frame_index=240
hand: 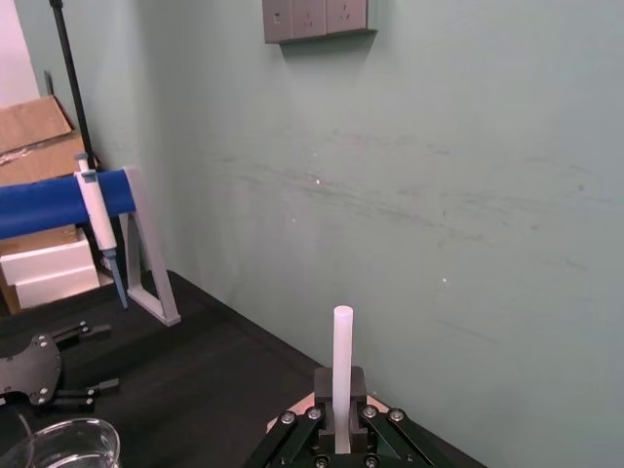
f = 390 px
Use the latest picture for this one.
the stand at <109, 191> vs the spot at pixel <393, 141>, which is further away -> Probably the spot at pixel <393, 141>.
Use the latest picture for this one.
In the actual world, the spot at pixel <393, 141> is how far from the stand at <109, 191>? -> Somewhere around 49.6 cm.
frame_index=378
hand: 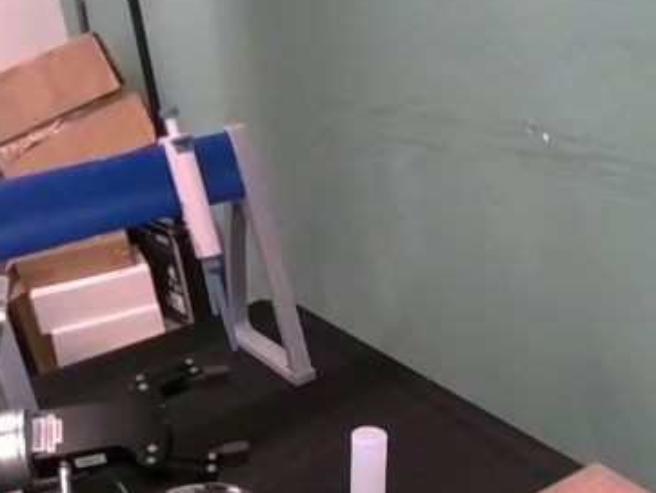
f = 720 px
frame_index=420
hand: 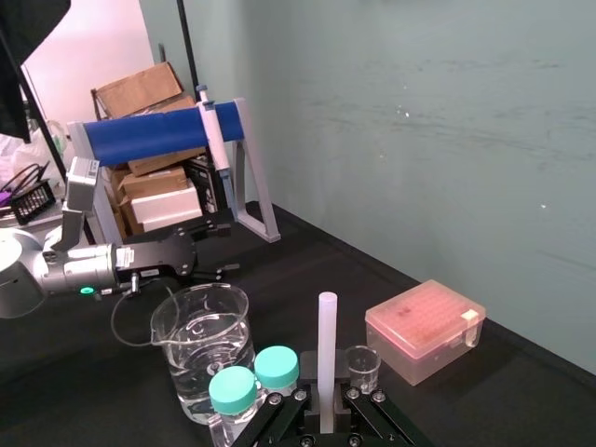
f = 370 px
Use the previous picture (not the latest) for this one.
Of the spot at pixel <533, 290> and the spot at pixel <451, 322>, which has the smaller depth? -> The spot at pixel <533, 290> sits closer.
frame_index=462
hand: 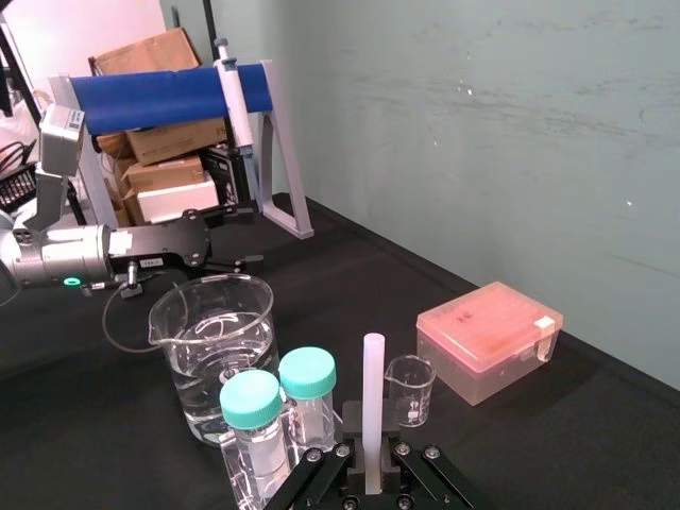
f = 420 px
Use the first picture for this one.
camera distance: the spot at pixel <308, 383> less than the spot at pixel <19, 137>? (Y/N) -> Y.
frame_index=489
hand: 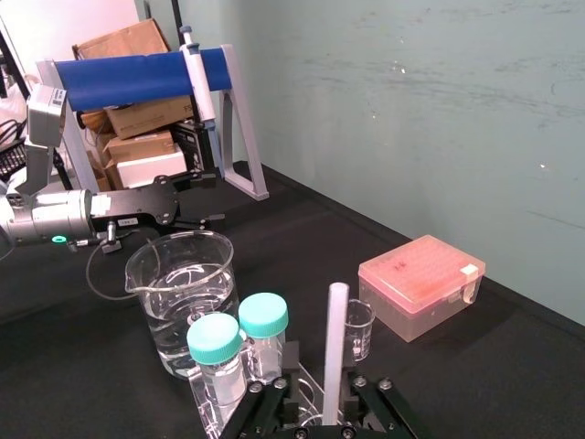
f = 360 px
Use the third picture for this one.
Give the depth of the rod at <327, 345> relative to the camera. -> That's 14.9 cm.
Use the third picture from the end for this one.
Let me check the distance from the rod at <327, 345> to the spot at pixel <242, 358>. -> I get 23.4 cm.
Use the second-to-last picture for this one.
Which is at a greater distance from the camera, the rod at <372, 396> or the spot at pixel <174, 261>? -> The spot at pixel <174, 261>, I'd say.
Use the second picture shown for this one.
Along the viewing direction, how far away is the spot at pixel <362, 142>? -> It's about 124.3 cm away.
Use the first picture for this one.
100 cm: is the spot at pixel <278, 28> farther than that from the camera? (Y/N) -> N.
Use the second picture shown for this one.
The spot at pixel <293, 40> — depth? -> The camera is 134.8 cm from the spot at pixel <293, 40>.
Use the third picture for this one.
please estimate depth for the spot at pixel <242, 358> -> The camera is 35.9 cm from the spot at pixel <242, 358>.
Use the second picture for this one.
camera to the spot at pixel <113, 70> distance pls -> I'd say 191.5 cm.
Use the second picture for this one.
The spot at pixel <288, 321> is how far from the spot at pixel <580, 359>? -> Around 42.5 cm.
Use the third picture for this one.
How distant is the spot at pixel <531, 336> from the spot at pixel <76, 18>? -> Around 275.4 cm, point to point.
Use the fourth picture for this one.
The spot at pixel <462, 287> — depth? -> It's roughly 55.5 cm from the lens.
